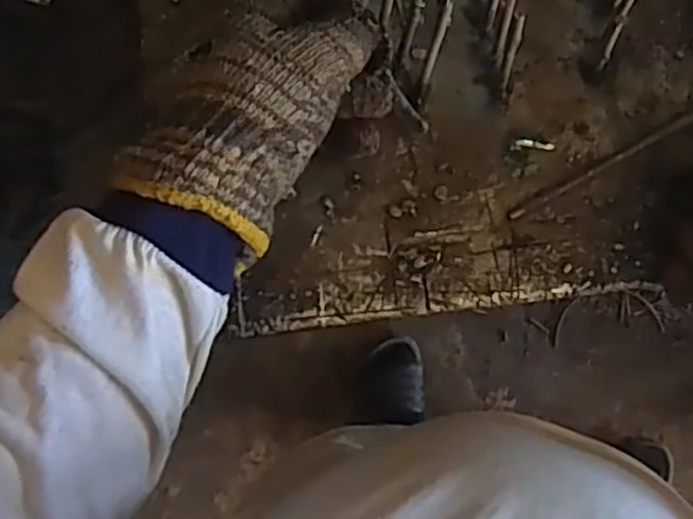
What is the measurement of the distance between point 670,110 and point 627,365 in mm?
931

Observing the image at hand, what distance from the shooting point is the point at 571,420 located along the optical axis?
126.2cm

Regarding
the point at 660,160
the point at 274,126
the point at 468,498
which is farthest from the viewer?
the point at 660,160

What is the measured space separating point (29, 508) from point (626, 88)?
36.1 centimetres

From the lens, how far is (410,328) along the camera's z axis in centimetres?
128.5

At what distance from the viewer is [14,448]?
11.68 inches

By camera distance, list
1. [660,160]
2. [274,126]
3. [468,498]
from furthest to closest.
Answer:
[660,160], [274,126], [468,498]

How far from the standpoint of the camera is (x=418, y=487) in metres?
0.302

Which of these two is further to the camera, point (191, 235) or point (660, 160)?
point (660, 160)

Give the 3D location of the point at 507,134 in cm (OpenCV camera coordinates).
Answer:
(9.4, -7.3, 42.1)

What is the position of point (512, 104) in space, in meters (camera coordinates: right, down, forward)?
(0.098, -0.091, 0.423)

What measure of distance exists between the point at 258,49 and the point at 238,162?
0.054 m

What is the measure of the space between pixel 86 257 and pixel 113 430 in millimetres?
71

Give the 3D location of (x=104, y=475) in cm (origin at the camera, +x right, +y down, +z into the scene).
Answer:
(-9.5, 8.4, 32.3)

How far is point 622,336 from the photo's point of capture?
126.1 centimetres

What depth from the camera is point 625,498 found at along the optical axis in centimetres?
31.7

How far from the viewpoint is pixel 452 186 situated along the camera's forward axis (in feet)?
1.371

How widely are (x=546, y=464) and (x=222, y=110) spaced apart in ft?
0.677

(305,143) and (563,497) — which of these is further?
(305,143)

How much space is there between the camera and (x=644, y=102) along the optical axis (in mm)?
421

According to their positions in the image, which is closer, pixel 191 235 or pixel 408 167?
pixel 191 235

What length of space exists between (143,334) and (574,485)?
18.7 cm

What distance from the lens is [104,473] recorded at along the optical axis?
0.322 m
